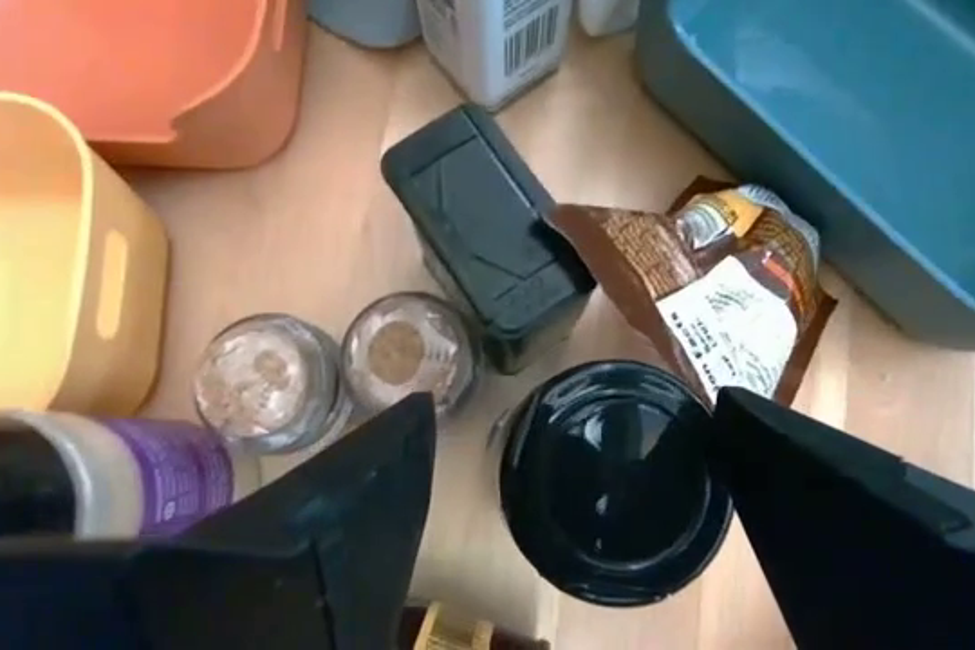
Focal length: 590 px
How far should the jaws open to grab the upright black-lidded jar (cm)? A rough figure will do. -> Roughly 4 centimeters.
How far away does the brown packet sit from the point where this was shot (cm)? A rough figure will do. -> Roughly 17 centimeters.
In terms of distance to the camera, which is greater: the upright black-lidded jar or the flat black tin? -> The flat black tin.
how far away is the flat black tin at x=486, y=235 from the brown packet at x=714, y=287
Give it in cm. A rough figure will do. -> Roughly 7 centimeters.
